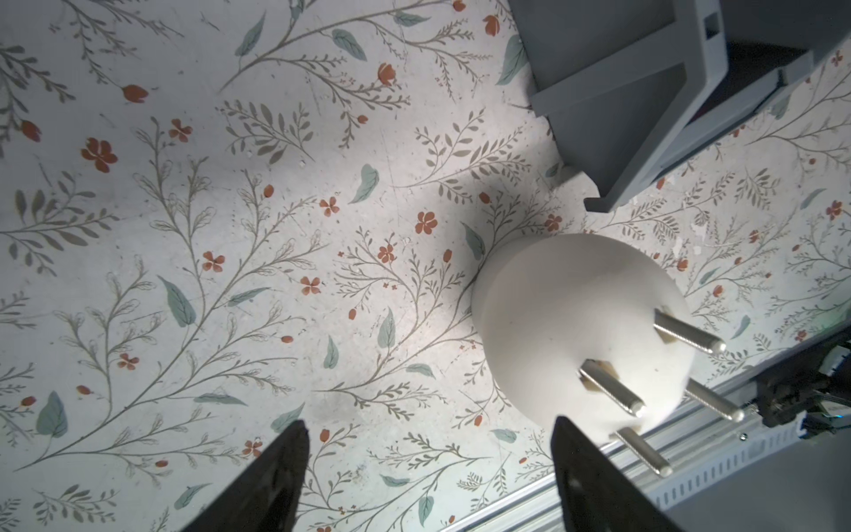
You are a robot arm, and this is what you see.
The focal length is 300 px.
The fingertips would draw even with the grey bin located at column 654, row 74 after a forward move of 94 millimetres.
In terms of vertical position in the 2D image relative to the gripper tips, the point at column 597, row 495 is further down.
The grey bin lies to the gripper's right.
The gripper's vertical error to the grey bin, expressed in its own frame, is 99 millimetres up.
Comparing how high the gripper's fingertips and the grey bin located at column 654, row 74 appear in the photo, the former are lower.
